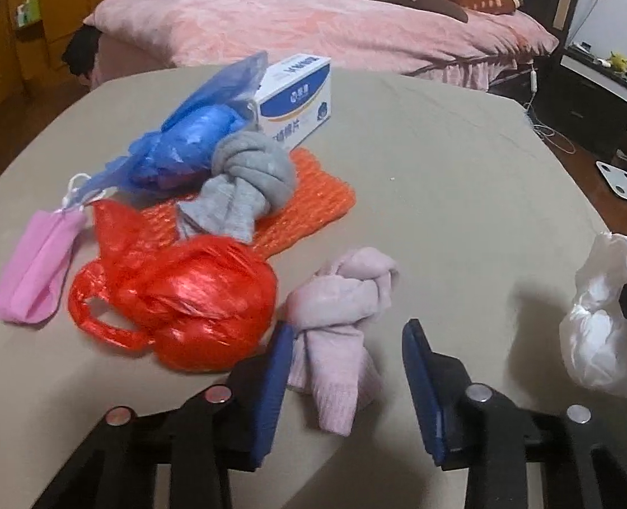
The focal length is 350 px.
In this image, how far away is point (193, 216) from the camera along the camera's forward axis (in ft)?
0.452

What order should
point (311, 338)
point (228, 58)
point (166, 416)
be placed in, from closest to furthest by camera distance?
point (166, 416) < point (311, 338) < point (228, 58)

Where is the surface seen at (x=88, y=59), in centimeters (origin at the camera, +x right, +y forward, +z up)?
(-108.2, 115.0, 87.8)

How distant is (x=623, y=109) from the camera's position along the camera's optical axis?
1.048m

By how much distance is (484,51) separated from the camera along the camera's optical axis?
33.81 inches

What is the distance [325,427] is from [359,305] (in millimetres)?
48

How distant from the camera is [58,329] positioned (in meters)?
0.142

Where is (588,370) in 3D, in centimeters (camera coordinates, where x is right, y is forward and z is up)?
(10.6, 9.7, -4.8)

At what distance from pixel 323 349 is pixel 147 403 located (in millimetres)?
80

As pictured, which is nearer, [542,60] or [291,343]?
[291,343]

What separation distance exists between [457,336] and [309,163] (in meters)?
0.133

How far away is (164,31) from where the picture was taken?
1.682 ft

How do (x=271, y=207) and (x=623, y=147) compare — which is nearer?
(x=271, y=207)

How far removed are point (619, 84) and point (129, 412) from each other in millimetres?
1976

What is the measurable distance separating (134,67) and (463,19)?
3.297 feet

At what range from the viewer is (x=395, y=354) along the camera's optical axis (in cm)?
14.3

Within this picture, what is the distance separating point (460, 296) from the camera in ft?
0.534

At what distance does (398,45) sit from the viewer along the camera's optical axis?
637 millimetres

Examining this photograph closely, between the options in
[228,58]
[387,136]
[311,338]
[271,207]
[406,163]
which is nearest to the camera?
[311,338]

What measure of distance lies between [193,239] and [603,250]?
17.2 centimetres

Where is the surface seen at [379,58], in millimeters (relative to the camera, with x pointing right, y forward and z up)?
(129, 613, 402)

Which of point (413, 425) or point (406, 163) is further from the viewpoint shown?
point (406, 163)

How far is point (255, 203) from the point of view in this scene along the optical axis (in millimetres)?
144
